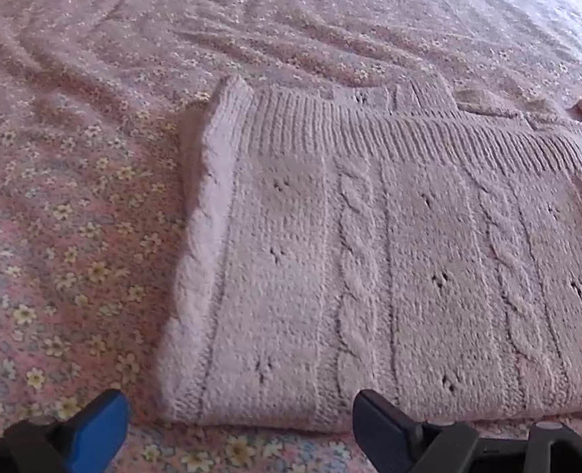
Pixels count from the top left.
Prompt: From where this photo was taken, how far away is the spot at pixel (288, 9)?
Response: 20 in

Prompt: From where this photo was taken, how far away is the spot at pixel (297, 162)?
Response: 10 in

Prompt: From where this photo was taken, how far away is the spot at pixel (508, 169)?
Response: 11 in

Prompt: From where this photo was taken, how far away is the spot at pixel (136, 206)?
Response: 10 in

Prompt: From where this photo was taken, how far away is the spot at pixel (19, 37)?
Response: 18 in

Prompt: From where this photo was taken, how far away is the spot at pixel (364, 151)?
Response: 11 in

